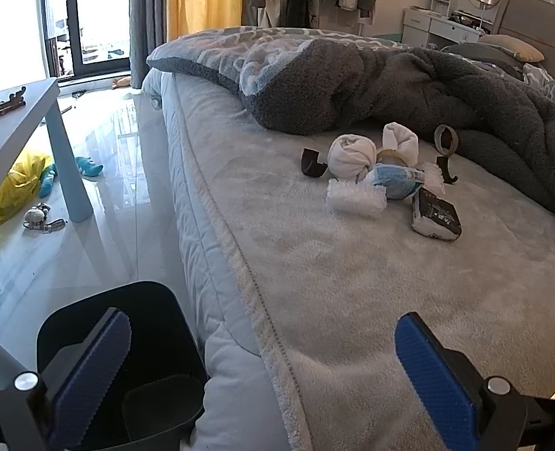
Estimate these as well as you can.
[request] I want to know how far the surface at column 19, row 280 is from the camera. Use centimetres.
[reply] 71.7 centimetres
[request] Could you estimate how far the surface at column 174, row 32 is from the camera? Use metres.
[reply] 1.645 metres
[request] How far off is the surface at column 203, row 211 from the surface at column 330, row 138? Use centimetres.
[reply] 24.3 centimetres
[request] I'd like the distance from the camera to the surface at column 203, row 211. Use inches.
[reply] 14.8 inches
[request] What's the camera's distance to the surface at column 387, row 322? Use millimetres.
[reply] 243 millimetres
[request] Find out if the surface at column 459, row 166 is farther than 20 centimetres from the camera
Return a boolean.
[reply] true
